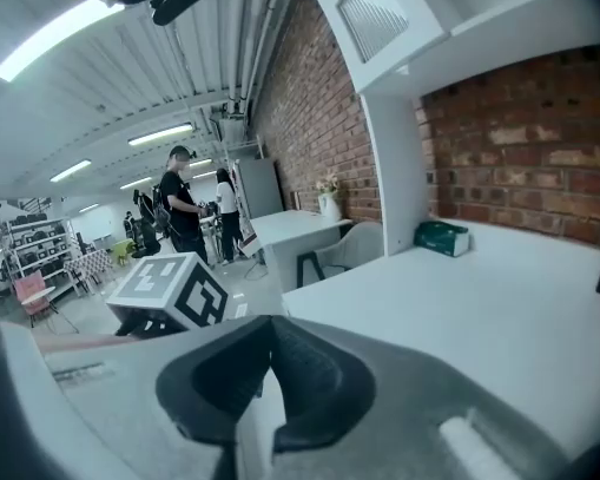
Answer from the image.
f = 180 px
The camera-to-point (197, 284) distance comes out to 5.7 inches.
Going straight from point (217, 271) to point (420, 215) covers 107.8 inches.
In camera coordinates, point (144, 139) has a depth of 83.1 inches.
